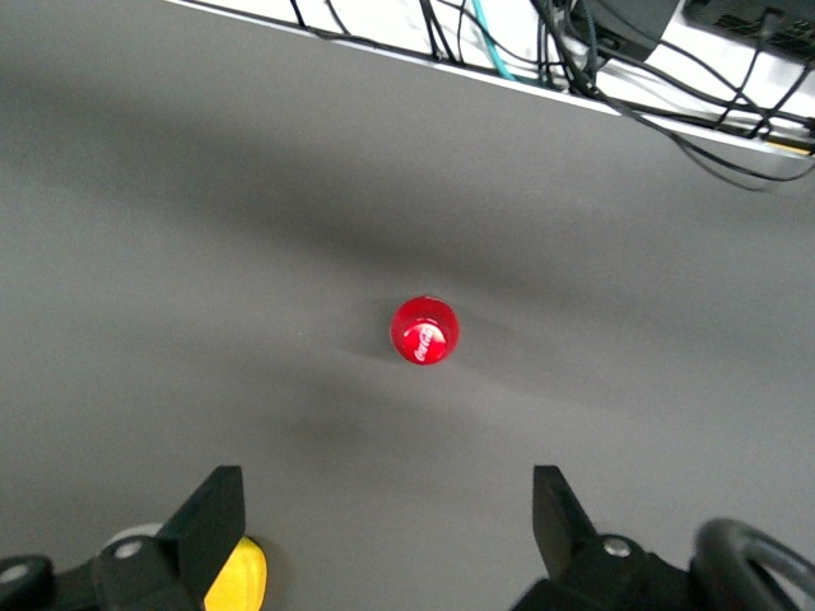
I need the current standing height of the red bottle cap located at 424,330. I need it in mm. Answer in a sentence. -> Its top is 184 mm up.
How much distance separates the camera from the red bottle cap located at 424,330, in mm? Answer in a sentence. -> That's 290 mm.
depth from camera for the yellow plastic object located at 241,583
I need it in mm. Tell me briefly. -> 444 mm from the camera.
